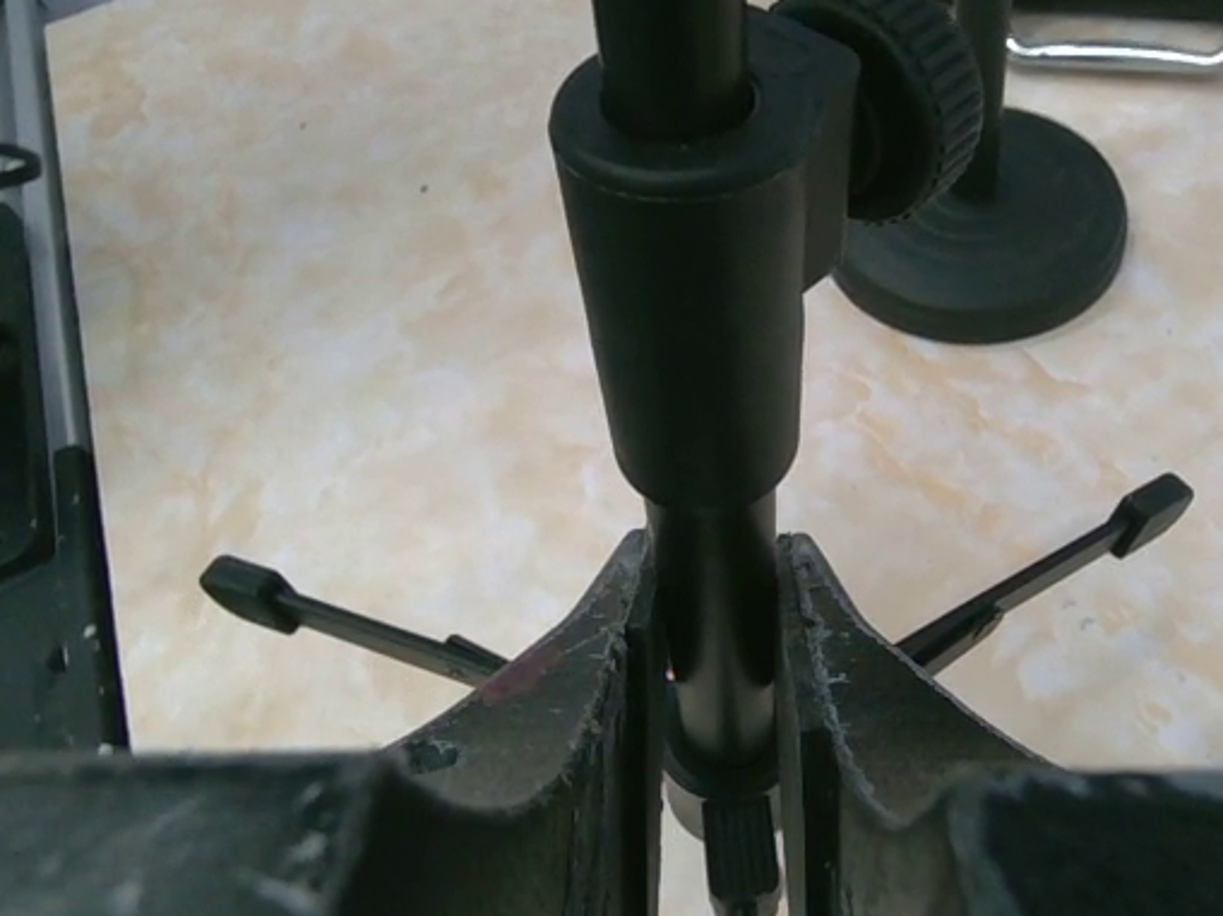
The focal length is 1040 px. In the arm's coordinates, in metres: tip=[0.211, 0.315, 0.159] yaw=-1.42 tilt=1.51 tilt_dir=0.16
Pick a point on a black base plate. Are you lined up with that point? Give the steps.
Black base plate: at (976, 275)
Spot straight below the gripper: (727, 559)
Offset right in the picture ≈ 0.066 m
Offset up in the picture ≈ 0.177 m
Picture right, in the arm's axes = (cos(yaw), sin(yaw)) = (cos(-1.42), sin(-1.42)) = (0.150, -0.989)
Picture up, in the arm's axes = (-sin(yaw), cos(yaw)) = (0.989, 0.150)
Move = offset right * picture right + offset up * picture up = 0.066 * (0.150, -0.989) + 0.177 * (0.989, 0.150) = (0.185, -0.039) m
Target = tip + move = (0.211, 0.315) + (0.185, -0.039) = (0.396, 0.276) m
Length of the move = sqrt(0.185^2 + (-0.039)^2) = 0.189 m
Lined up (within 0.02 m)? 0.189 >= 0.02, so no
